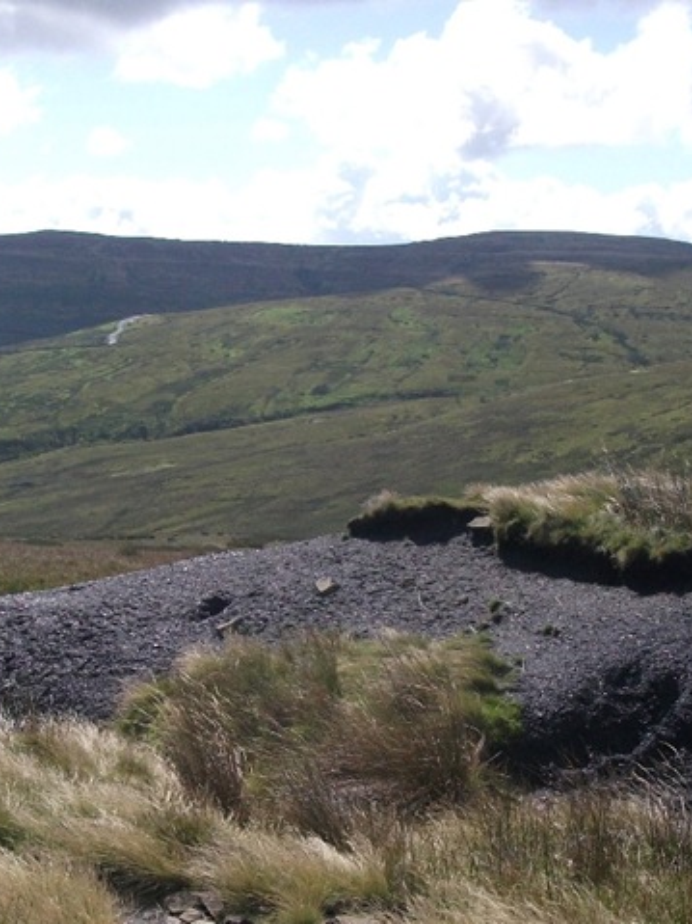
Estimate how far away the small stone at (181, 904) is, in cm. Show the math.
Edge pixels: (165, 911), (200, 911)
Physical span ≈ 19.3 cm
Span in the image = 200 − 165 = 35 px
Focal length ≈ 1230 px
Depth = focal length × physical span ÷ span in the image = 1230 × 19.3 ÷ 35 = 678.3 cm
